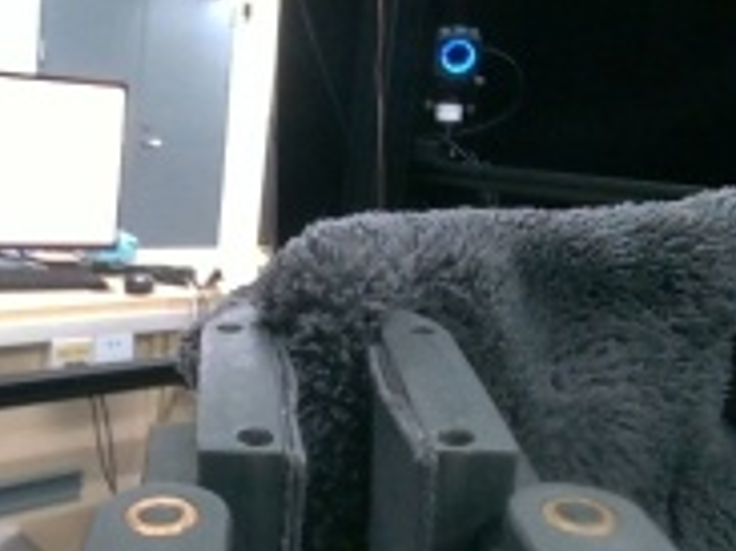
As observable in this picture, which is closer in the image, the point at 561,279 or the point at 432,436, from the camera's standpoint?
the point at 432,436

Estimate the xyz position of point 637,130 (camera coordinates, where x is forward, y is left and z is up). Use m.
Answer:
(1.368, -0.385, 0.208)

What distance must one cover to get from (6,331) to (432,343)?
1431 millimetres

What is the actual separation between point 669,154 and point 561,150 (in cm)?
17.5

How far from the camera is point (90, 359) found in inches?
60.08

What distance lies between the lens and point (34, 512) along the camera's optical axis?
1.532 metres

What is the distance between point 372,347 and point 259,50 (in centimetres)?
542.2

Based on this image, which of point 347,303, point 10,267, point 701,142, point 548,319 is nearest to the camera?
point 347,303

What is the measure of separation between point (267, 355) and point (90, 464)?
163.1cm

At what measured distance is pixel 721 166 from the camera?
128.5 cm

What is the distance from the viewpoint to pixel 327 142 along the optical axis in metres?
1.488

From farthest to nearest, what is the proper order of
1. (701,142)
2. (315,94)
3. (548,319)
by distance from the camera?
1. (315,94)
2. (701,142)
3. (548,319)

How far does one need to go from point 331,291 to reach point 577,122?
4.527 feet

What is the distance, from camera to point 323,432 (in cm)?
10.3

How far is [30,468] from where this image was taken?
59.54 inches

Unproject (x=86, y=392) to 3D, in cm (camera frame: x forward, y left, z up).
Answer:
(119.2, 40.1, -16.6)

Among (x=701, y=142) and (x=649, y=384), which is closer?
(x=649, y=384)

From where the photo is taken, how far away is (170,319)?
1630 millimetres

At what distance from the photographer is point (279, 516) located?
0.081m

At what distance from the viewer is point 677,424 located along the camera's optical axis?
16.9 centimetres

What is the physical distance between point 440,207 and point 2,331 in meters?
0.788

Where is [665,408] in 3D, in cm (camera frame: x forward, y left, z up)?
(16.7, -5.3, -2.5)

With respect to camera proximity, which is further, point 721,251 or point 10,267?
point 10,267
